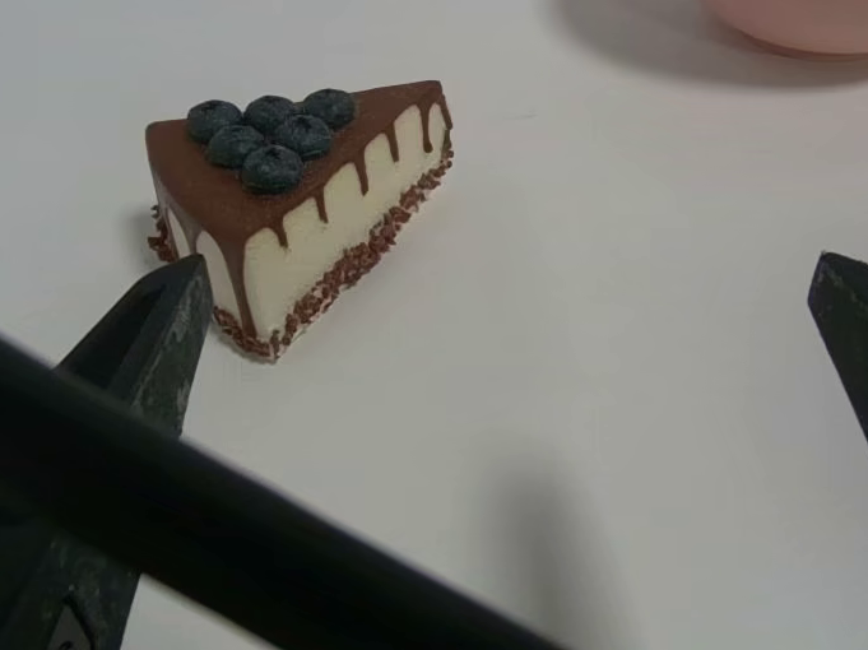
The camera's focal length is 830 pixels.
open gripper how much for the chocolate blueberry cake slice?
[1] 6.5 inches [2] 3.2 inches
2
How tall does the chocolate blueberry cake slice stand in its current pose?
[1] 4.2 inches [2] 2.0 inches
2
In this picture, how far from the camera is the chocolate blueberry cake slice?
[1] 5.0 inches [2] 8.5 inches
2
